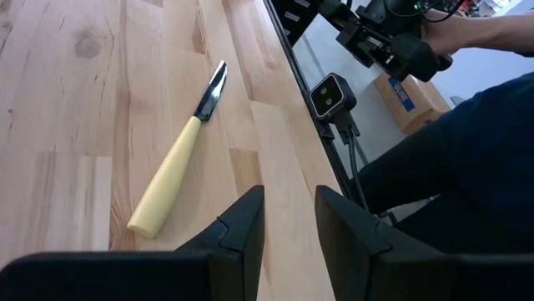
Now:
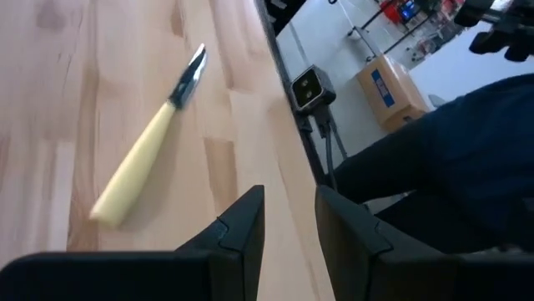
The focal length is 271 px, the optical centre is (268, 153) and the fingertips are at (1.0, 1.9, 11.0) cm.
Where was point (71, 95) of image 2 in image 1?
[106, 112]
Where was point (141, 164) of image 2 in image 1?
[172, 176]
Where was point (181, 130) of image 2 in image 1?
[208, 142]
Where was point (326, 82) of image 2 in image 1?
[346, 88]
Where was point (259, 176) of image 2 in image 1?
[285, 183]
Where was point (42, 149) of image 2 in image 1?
[83, 164]
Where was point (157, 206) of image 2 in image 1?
[188, 216]
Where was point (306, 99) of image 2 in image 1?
[326, 106]
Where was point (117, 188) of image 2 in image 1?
[151, 200]
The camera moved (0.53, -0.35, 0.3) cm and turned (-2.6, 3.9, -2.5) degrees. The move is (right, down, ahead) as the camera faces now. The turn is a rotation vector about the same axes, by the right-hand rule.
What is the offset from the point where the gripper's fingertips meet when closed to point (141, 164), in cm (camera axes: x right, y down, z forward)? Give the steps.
Same point in image 1: (172, 176)
Lens distortion: small
Without the rotation = (172, 176) rotated by (2.6, -3.9, 2.5) degrees = (150, 159)
Parallax in x = 150 − 141 = 9 px, too small to triangulate
Estimated depth ≈ 18.3 cm
Right of the camera = (x − centre x) × depth ÷ focal length = (141 − 268) × 18.3 ÷ 271 = -8.6 cm
Down from the camera = (y − centre y) × depth ÷ focal length = (164 − 153) × 18.3 ÷ 271 = 0.7 cm
From the fingertips = (right, down, depth) − fingertips = (-8.6, 0.7, 18.3) − (1.0, 1.9, 11.0) = (-9.6, -1.2, 7.3) cm
Would closing now pinch that exact spot? no
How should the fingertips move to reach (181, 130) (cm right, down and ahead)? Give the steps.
Same point in image 1: (208, 142)
Lens distortion: small
Without the rotation = (208, 142) rotated by (2.6, -3.9, 2.5) degrees = (189, 126)
Parallax in x = 189 − 181 = 8 px, too small to triangulate
Estimated depth ≈ 23.0 cm
Right of the camera = (x − centre x) × depth ÷ focal length = (181 − 268) × 23.0 ÷ 271 = -7.4 cm
Down from the camera = (y − centre y) × depth ÷ focal length = (130 − 153) × 23.0 ÷ 271 = -2.0 cm
From the fingertips = (right, down, depth) − fingertips = (-7.4, -2.0, 23.0) − (1.0, 1.9, 11.0) = (-8.4, -3.9, 12.0) cm
Would closing now pinch that exact spot? no
